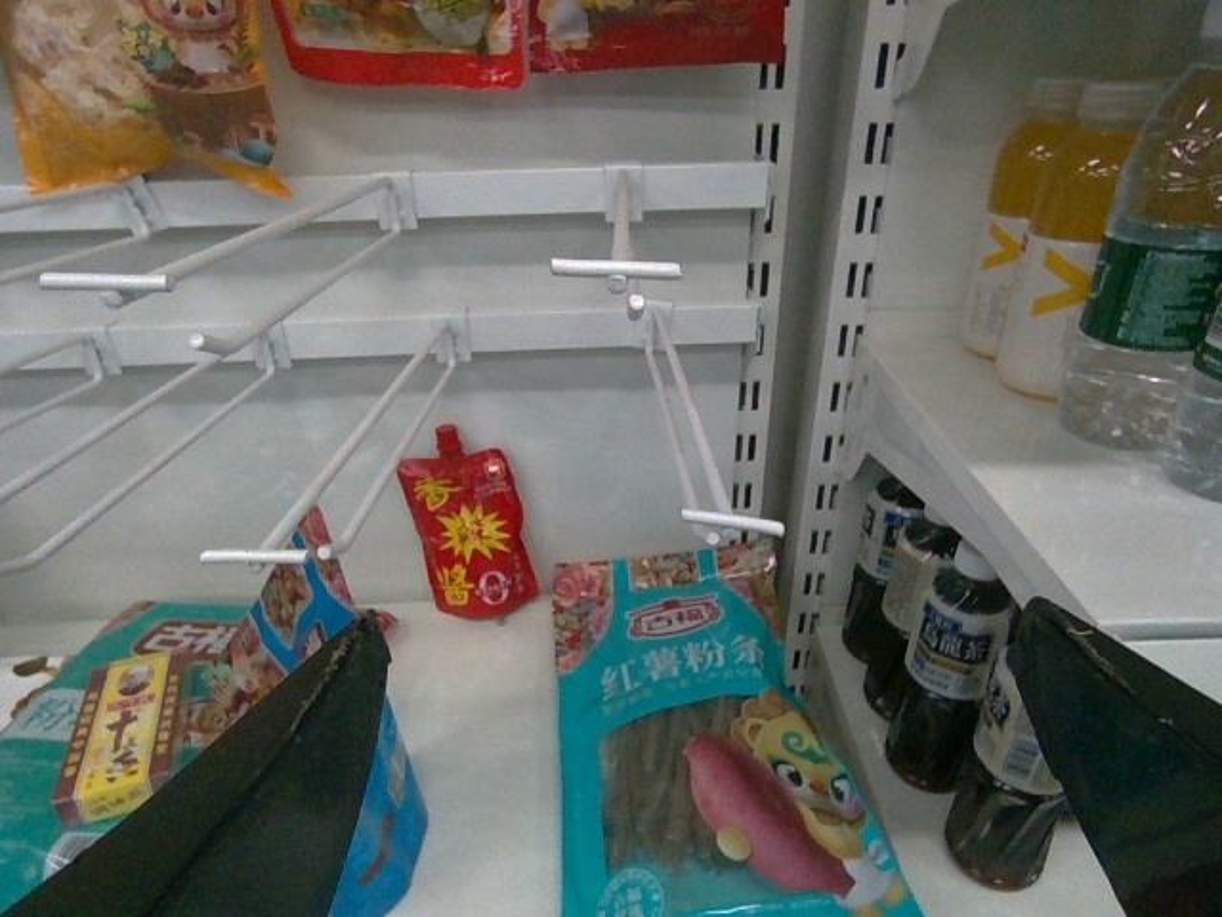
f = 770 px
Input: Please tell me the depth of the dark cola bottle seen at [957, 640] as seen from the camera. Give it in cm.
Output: 50.5 cm
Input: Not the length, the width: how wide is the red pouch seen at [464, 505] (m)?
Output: 0.088 m
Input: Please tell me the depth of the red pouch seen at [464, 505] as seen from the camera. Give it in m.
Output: 0.643 m
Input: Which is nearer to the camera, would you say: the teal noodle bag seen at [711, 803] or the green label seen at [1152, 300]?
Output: the green label
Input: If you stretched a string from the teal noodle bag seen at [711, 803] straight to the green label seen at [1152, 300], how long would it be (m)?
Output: 0.368 m
